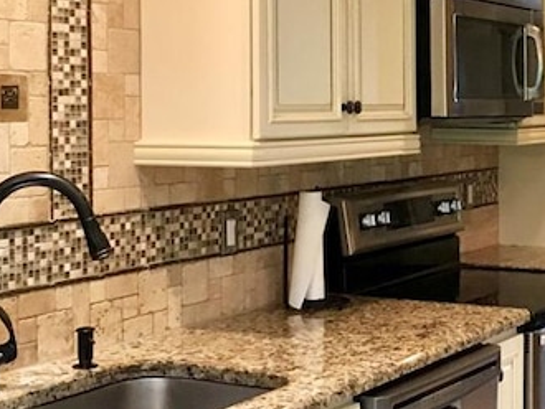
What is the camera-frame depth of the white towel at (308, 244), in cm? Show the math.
Edge pixels: (308, 192), (301, 309)
Real size across the view ≈ 30.1 cm
Size in pixels = √((308 − 301)² + (309 − 192)²) = 117 px
Focal length ≈ 1220 px
Depth = focal length × real size ÷ size in pixels = 1220 × 30.1 ÷ 117 = 313.9 cm
